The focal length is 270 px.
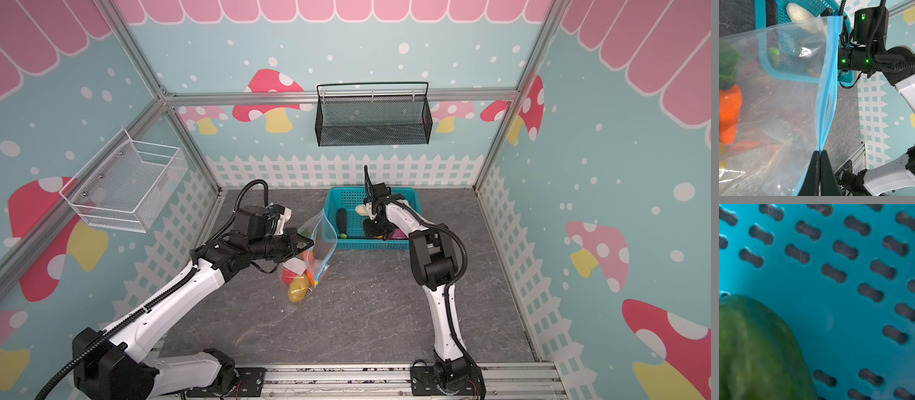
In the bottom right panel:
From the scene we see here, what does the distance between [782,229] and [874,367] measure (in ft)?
0.199

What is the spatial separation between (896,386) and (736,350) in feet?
0.222

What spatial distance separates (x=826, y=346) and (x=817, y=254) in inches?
1.32

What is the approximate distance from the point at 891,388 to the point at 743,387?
6.3 centimetres

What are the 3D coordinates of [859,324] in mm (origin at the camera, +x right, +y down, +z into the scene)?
(15, 8, 107)

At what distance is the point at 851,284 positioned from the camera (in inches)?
4.08

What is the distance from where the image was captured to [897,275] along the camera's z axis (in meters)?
0.104

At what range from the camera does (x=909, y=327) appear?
108 millimetres

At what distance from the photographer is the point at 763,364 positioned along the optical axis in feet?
0.245

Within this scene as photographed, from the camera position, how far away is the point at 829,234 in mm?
100

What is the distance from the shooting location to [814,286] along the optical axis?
103mm

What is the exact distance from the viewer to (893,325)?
0.107 m

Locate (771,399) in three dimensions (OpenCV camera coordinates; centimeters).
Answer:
(-1.3, 2.5, 7.3)

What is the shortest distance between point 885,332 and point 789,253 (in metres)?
0.046

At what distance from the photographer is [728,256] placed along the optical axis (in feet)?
0.325

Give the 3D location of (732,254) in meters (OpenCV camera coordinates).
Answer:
(-0.033, -0.017, 0.099)

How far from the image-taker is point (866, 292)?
0.106m
